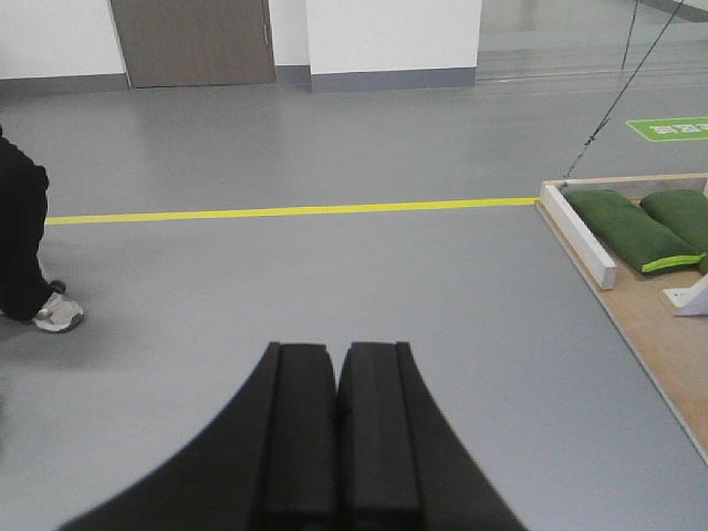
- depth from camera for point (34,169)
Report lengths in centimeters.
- about 134.3 cm
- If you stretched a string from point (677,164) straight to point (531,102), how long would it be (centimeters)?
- about 87.5 cm
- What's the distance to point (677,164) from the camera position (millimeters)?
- about 2218 mm
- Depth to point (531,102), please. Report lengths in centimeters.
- about 289.8 cm
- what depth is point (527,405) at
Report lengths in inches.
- about 47.7 in
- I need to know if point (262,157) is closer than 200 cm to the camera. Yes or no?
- no
